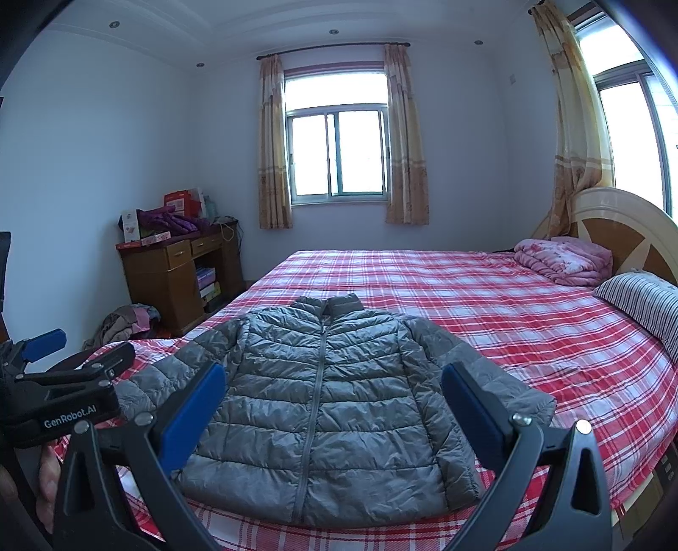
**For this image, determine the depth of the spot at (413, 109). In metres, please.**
approx. 1.9 m

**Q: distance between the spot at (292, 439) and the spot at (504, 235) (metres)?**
approx. 2.7 m

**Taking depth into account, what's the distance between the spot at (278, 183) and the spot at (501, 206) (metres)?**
approx. 2.2 m

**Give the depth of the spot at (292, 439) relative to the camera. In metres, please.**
approx. 0.3 m

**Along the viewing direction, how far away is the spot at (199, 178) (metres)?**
approx. 2.5 m

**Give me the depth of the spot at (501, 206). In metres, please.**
approx. 2.1 m

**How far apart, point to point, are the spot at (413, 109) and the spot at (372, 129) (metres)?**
approx. 0.5 m

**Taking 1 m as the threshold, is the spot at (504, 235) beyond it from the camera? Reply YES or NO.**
YES

